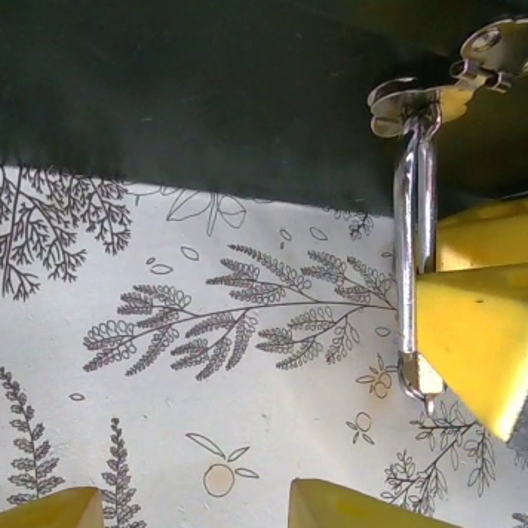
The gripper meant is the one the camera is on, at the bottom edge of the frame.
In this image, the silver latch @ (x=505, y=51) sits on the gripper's right.
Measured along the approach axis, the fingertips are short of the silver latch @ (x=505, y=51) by 4.8 centimeters.
